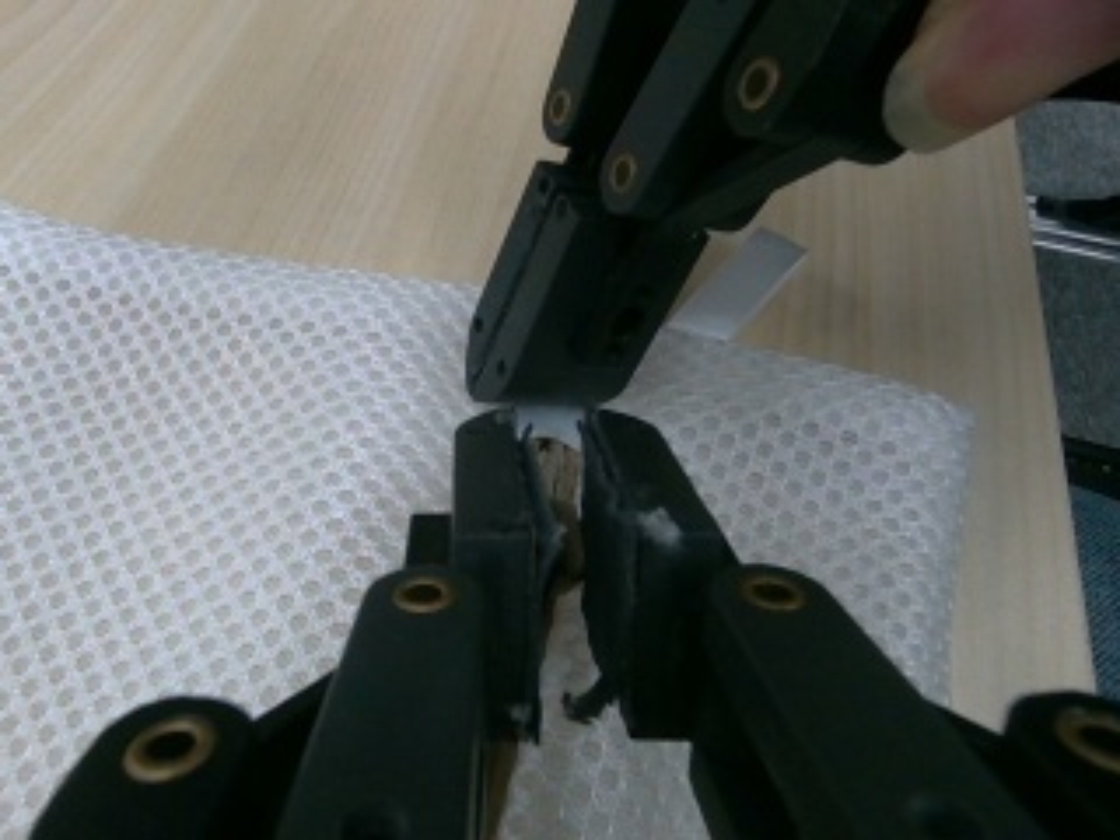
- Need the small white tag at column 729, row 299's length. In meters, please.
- 0.025 meters
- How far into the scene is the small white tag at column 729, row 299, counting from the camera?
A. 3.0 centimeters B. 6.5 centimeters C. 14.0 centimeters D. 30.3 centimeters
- C. 14.0 centimeters
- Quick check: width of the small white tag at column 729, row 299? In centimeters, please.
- 1.0 centimeters
